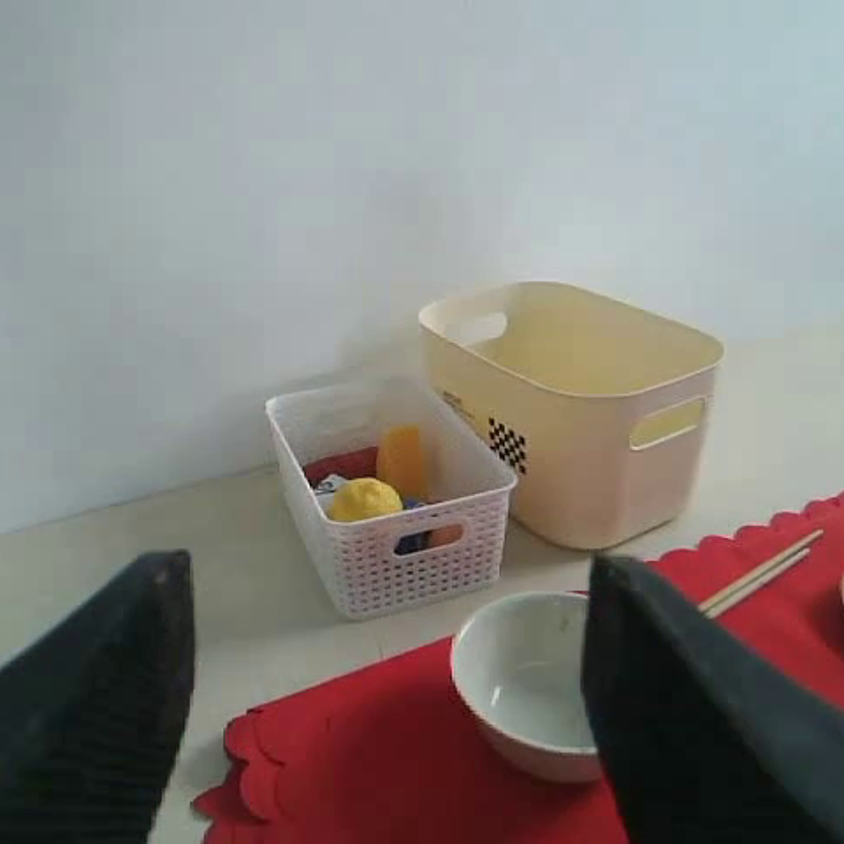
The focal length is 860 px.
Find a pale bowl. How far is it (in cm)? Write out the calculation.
Position in the image: (524, 677)
Endpoints: (515, 594), (530, 773)
Span in pixels = √((530 − 515)² + (773 − 594)²) = 180 px
Physical span ≈ 11.1 cm
Depth = focal length × physical span / span in pixels = 860 × 11.1 / 180 = 53.0 cm
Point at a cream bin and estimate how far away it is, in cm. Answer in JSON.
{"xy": [584, 412], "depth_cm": 61.4}
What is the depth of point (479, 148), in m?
0.774
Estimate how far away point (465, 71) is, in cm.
73.6
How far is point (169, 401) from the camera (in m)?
0.752
